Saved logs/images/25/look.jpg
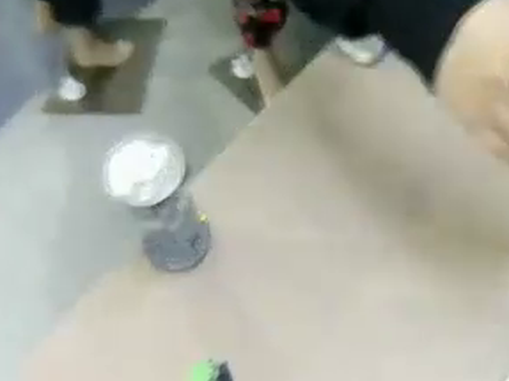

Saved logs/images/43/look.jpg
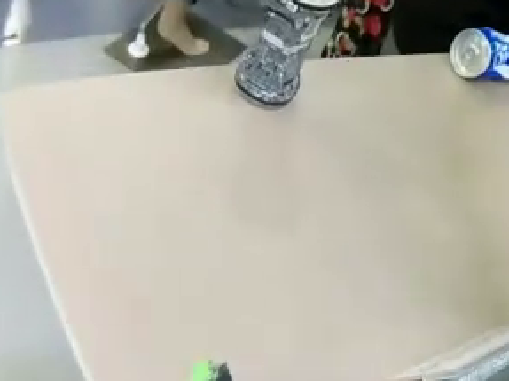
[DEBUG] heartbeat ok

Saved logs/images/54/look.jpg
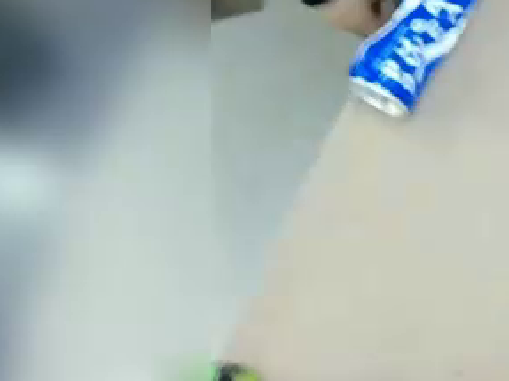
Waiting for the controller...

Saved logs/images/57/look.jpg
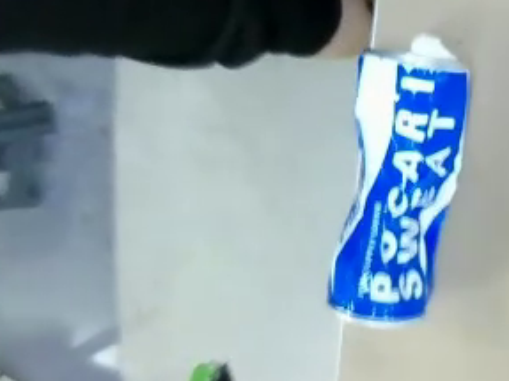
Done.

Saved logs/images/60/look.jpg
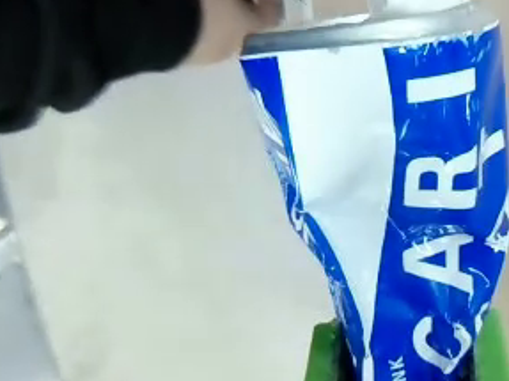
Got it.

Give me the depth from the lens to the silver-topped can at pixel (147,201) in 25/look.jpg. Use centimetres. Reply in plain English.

Roughly 39.2 cm.

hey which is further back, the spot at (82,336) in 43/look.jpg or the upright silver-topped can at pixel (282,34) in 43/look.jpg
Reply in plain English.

My answer is the upright silver-topped can at pixel (282,34) in 43/look.jpg.

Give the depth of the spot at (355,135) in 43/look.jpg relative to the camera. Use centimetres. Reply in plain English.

It's 52.6 cm away.

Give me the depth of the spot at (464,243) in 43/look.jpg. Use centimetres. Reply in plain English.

Estimated at 48.5 cm.

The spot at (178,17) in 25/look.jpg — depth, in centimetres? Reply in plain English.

198.5 cm, roughly.

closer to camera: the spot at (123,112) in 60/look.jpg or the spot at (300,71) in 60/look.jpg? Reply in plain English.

The spot at (300,71) in 60/look.jpg is nearer.

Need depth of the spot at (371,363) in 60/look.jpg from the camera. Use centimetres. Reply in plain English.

The spot at (371,363) in 60/look.jpg sits about 11.8 cm away.

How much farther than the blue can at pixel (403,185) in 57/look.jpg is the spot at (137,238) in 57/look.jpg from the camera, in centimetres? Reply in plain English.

Just about 140.7 cm.

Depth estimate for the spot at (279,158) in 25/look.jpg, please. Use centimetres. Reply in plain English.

53.4 cm from the camera.

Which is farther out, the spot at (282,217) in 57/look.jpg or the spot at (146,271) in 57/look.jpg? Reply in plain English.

The spot at (146,271) in 57/look.jpg, it's more distant.

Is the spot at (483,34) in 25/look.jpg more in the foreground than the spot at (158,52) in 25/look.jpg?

yes

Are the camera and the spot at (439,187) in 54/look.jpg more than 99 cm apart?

no

